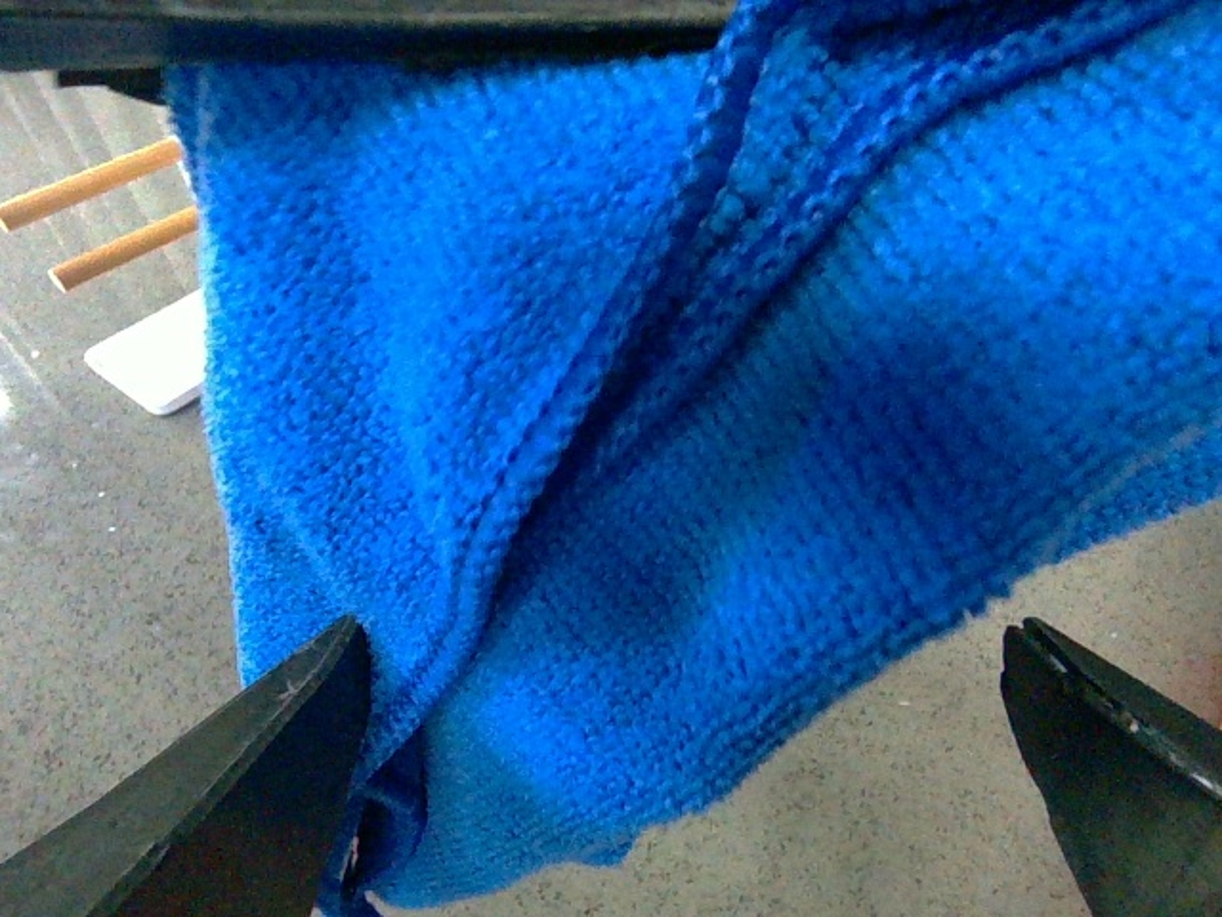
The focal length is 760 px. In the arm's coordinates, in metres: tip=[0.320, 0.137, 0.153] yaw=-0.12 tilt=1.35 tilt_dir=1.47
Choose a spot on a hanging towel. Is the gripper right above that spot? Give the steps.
Hanging towel: at (669, 423)
Where the gripper would land: (671, 638)
Error right in the image ≈ -0.001 m
Error up in the image ≈ -0.002 m
Image right, in the arm's axes = (cos(yaw), sin(yaw)) = (cos(-0.12), sin(-0.12)) = (0.993, -0.120)
Image up, in the arm's axes = (-sin(yaw), cos(yaw)) = (0.120, 0.993)
Move = error right × image right + error up × image up = -0.001 × (0.993, -0.120) + (-0.002) × (0.120, 0.993) = (-0.001, -0.002) m
Target = tip + move = (0.320, 0.137) + (-0.001, -0.002) = (0.319, 0.135) m
Length of the move = √((-0.001)² + (-0.002)²) = 0.002 m
Lined up (within 0.02 m)? 0.002 < 0.02, so yes
